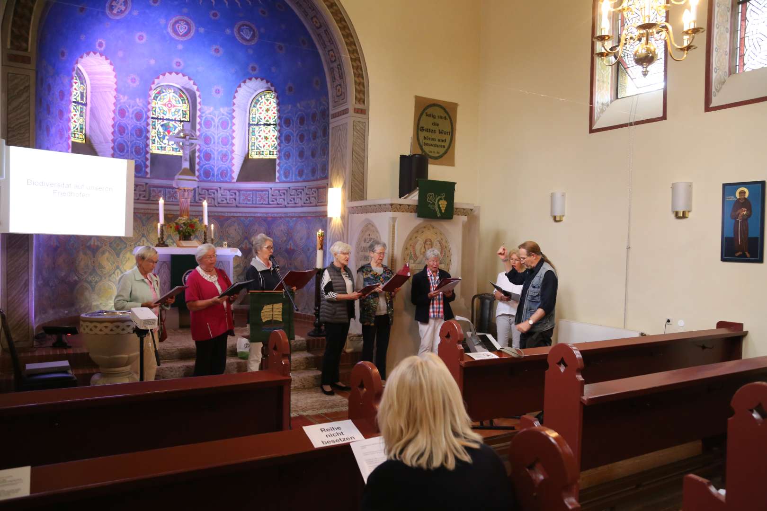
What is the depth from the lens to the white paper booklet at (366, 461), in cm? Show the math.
Edge pixels: (352, 442), (366, 482)
Actual size across the view ≈ 14.6 cm
Size in the image = √((366 − 352)² + (482 − 442)²) = 42 px
Focal length ≈ 570 px
Distance = focal length × actual size / size in the image = 570 × 14.6 / 42 = 198.1 cm
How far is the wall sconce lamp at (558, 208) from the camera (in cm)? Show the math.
Edge pixels: (557, 191), (557, 222)
Actual size across the view ≈ 36.2 cm
Size in the image = 222 − 191 = 31 px
Distance = focal length × actual size / size in the image = 570 × 36.2 / 31 = 665.6 cm
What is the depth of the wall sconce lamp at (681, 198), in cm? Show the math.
Edge pixels: (681, 181), (681, 219)
Actual size across the view ≈ 36.1 cm
Size in the image = 219 − 181 = 38 px
Distance = focal length × actual size / size in the image = 570 × 36.1 / 38 = 541.5 cm
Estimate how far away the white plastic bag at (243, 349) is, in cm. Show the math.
Edge pixels: (243, 337), (242, 359)
Actual size across the view ≈ 22.9 cm
Size in the image = √((243 − 242)² + (359 − 337)²) = 22 px
Distance = focal length × actual size / size in the image = 570 × 22.9 / 22 = 593.3 cm
